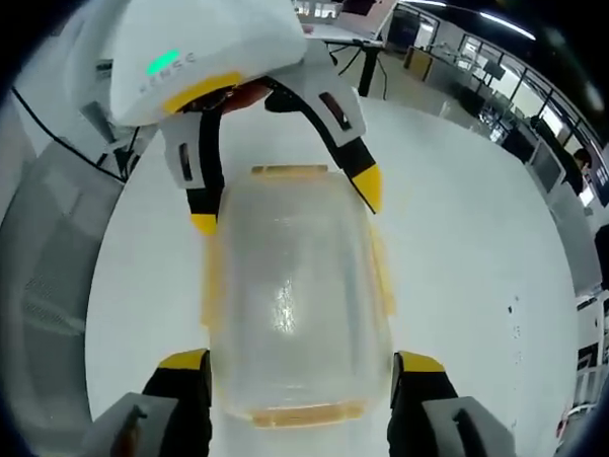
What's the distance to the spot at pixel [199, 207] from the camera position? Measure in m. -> About 0.149 meters from the camera.
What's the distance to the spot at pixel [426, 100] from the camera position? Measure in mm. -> Roughly 2573 millimeters from the viewpoint.
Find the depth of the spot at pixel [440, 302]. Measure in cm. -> 19.6 centimeters.
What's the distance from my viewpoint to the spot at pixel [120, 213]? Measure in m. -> 0.225 meters, roughly.
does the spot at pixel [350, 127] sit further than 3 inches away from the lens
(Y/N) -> Y
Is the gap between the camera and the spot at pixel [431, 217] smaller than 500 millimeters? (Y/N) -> Y
